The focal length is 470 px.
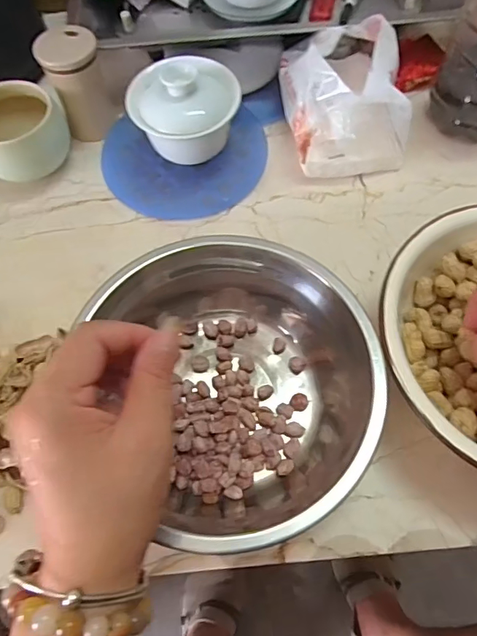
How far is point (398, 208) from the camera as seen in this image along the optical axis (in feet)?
1.341

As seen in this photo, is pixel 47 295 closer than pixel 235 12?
Yes

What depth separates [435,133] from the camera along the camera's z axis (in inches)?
17.41

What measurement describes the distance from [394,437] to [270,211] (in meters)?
0.214

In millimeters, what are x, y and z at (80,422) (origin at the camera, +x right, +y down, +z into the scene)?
(-66, 44, 195)

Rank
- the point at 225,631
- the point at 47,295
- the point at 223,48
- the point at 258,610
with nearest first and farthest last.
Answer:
1. the point at 47,295
2. the point at 223,48
3. the point at 225,631
4. the point at 258,610

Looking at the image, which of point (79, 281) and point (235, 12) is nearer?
point (79, 281)

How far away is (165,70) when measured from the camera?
0.373m

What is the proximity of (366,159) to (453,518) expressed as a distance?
29.1 cm

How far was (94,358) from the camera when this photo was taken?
0.207 m

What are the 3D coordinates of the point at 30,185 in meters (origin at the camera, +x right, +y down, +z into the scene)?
(-0.194, -0.123, 0.434)

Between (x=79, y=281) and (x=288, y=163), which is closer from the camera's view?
(x=79, y=281)

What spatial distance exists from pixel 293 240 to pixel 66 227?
19.9 cm

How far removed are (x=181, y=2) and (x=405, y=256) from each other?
35.6cm

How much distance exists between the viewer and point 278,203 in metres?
0.417

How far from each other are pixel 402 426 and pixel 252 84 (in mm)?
353

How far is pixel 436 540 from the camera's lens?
29.6 cm

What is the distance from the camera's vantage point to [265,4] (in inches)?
17.88

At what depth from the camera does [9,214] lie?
41.9 cm

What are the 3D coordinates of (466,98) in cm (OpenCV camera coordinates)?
(19.8, -19.1, 40.7)

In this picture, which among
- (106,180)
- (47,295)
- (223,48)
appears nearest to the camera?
(47,295)

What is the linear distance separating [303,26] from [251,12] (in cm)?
5.3

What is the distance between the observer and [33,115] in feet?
1.348
